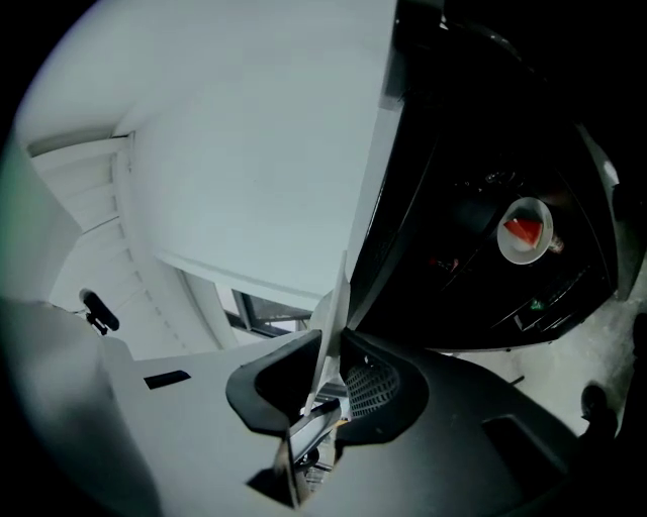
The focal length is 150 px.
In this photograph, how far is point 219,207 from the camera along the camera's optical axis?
0.559 metres

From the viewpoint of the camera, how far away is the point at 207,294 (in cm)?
120.5

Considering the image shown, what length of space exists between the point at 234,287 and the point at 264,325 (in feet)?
2.900

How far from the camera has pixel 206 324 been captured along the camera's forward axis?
1.527 metres

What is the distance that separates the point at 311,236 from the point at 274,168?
278 millimetres

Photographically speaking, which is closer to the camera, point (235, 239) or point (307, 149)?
point (307, 149)

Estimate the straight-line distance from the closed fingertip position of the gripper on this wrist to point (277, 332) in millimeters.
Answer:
1612

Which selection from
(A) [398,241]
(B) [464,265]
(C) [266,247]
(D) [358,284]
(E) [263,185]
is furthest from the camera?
(C) [266,247]

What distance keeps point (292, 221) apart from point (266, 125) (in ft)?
1.134

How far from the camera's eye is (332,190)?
474 millimetres

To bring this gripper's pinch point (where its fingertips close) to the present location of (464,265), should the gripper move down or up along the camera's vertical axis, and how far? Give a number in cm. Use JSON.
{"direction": "up", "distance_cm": 3.3}

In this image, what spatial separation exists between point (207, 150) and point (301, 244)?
55.9 cm

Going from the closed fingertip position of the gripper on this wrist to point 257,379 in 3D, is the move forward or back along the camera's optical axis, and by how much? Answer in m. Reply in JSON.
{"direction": "back", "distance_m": 0.055}

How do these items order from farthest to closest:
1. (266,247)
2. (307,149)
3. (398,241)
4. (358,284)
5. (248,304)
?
(248,304) → (266,247) → (307,149) → (358,284) → (398,241)

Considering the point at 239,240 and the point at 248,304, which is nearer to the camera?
the point at 239,240

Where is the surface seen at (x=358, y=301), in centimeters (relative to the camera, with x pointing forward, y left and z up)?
(15.0, -2.7, -4.4)

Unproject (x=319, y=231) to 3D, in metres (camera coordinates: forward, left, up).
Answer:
(0.552, 0.041, 0.094)

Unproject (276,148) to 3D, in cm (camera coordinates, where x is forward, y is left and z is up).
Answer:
(42.5, 18.0, 35.7)

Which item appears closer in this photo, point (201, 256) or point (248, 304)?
point (201, 256)

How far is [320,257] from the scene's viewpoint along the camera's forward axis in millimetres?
606

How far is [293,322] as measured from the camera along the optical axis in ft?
4.548

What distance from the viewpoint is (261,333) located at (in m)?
1.419

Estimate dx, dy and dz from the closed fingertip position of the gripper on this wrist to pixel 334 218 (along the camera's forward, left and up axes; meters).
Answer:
(0.414, -0.017, 0.188)

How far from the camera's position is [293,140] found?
1.334 ft

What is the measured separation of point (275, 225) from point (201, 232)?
17.77 inches

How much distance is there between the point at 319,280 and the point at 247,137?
0.622 m

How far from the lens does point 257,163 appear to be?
45.5cm
